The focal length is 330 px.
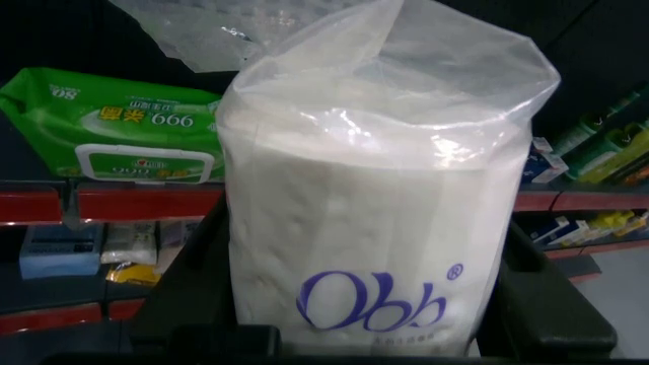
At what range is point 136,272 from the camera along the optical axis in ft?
2.27

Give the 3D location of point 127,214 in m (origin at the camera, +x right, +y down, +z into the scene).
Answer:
(-0.215, 0.032, 0.374)

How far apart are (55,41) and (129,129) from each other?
0.984ft

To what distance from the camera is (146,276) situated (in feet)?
2.28

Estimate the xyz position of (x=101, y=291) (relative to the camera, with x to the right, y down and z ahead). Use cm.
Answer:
(-42.9, 20.8, 66.2)

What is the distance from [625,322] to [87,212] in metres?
2.41

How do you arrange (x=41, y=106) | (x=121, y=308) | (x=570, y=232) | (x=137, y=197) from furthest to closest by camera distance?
(x=570, y=232), (x=121, y=308), (x=137, y=197), (x=41, y=106)

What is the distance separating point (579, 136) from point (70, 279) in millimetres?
1066

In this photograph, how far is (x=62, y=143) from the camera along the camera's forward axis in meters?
0.28

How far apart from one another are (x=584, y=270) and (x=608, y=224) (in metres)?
0.78

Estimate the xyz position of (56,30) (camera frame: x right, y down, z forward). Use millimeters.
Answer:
(-360, -211, 459)

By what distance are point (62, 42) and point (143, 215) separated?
0.949 feet

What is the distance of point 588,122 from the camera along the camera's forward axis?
684 millimetres

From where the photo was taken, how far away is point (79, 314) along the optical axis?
64.5 centimetres

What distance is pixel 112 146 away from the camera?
0.957 ft

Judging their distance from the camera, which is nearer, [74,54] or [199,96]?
[199,96]

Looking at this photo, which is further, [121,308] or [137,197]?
[121,308]

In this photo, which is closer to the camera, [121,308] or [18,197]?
[18,197]

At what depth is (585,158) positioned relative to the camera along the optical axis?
74.3cm

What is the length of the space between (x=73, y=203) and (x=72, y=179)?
0.03 metres

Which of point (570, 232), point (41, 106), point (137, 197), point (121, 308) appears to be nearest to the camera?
point (41, 106)

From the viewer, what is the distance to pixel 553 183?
2.384 ft

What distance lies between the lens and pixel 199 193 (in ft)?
1.27
